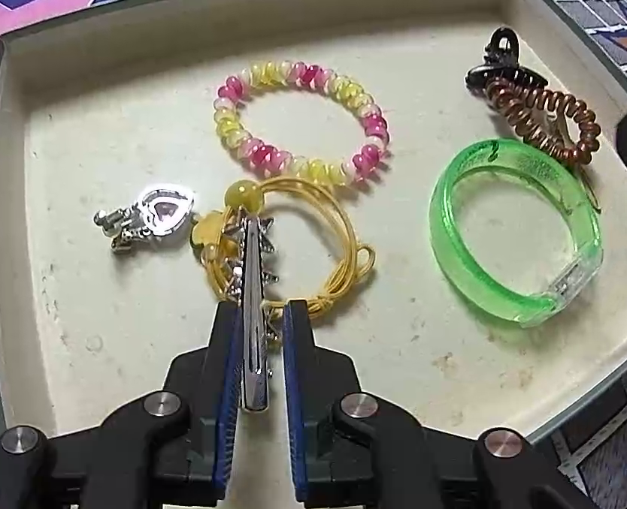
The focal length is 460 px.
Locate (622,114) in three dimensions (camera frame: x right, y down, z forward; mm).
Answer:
(171, -69, 204)

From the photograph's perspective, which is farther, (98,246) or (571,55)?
(571,55)

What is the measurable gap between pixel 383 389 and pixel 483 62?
0.181m

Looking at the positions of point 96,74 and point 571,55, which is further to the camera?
point 571,55

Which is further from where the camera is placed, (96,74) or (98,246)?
(96,74)

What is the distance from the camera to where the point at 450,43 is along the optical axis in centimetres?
22.8

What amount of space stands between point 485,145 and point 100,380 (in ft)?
0.554

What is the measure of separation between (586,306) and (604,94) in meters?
0.126

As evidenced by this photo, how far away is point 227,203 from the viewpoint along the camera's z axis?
0.510ft

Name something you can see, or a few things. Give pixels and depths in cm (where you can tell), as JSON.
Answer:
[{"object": "yellow cord", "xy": [320, 238]}, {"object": "silver hair clip", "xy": [255, 284], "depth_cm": 14.1}, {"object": "tray", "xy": [110, 358], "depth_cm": 13.7}, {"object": "bead bracelet", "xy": [301, 121]}]

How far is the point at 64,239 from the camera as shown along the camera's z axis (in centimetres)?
15.2

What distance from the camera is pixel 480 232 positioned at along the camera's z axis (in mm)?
175

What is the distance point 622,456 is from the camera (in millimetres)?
143

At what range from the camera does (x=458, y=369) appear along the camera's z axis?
0.150 metres

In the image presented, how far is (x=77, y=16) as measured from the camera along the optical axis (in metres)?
0.162

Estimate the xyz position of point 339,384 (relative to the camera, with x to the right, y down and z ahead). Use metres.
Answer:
(0.005, 0.026, 0.090)

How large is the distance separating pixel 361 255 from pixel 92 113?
0.421 feet

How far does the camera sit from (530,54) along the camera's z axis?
0.797 ft
